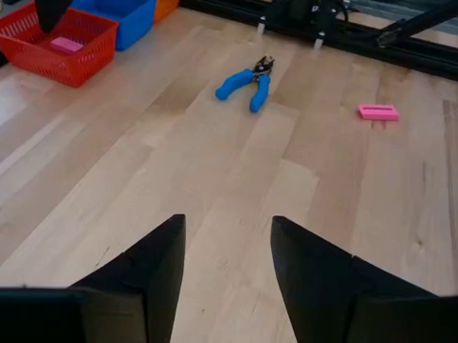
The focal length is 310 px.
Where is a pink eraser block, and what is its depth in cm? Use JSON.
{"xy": [374, 112], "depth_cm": 42.4}
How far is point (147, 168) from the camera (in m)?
0.351
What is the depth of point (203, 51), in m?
0.518
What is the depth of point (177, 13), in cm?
60.3
